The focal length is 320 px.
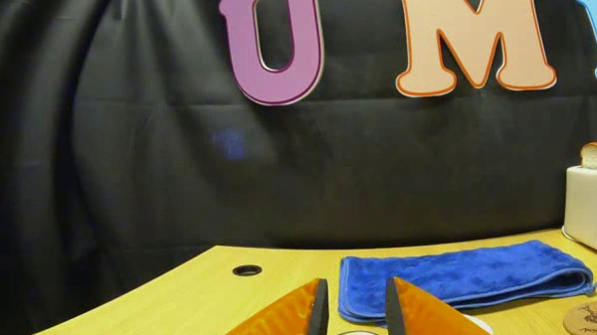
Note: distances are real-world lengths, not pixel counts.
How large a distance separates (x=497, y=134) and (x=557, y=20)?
1.120ft

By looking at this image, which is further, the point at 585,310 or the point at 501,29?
the point at 501,29

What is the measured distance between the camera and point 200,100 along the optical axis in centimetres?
67.0

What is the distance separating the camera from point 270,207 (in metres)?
0.664

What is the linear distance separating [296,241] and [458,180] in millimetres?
362

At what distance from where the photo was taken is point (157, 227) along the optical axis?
67.3 cm

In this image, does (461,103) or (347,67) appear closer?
(461,103)

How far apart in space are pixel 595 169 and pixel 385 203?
0.407 meters

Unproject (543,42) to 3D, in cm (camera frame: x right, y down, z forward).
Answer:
(49.0, -28.8, 45.7)

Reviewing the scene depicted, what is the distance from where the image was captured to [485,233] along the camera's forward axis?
1.821 feet

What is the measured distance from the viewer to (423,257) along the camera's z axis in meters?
0.443

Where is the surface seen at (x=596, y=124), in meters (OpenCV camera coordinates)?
(0.608, -0.088, 0.437)

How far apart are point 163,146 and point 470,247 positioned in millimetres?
687

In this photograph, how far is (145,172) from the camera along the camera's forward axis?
0.664m

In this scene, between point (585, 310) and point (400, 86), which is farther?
point (400, 86)

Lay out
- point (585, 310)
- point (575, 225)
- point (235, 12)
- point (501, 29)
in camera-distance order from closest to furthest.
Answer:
point (585, 310)
point (575, 225)
point (501, 29)
point (235, 12)

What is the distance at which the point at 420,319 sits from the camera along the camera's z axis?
0.314 feet

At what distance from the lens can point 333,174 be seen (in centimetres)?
61.6

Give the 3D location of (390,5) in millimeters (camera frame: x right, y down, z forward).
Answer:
(170, -363, 532)

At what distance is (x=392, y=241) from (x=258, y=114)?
40.0 cm

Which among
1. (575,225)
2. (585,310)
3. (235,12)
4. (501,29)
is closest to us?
(585,310)

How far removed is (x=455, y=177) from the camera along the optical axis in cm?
55.0

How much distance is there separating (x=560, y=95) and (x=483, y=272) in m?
0.444
